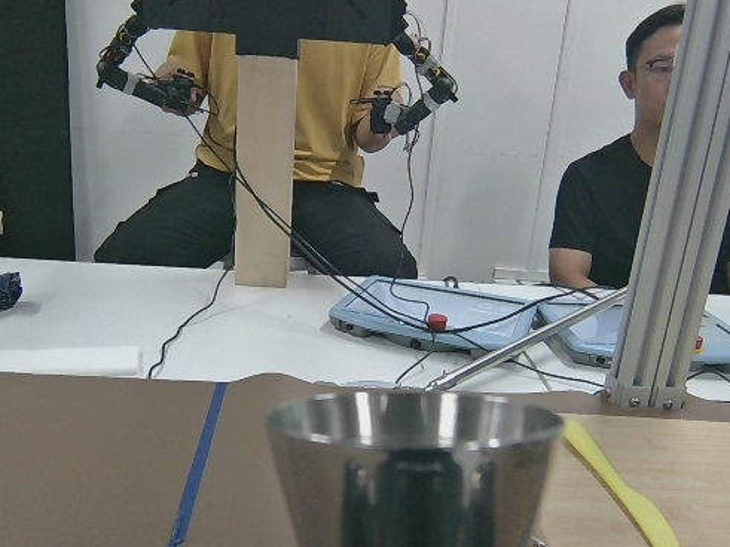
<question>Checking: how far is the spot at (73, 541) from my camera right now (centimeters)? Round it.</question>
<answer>42 centimeters</answer>
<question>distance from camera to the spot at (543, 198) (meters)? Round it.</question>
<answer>2.60 meters</answer>
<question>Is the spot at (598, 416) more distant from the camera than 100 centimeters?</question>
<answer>no</answer>
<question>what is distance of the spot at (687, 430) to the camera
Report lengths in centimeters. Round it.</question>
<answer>59 centimeters</answer>
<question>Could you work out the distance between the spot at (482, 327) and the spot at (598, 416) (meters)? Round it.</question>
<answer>0.44 meters</answer>
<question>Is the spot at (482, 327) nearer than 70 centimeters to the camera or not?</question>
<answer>no</answer>
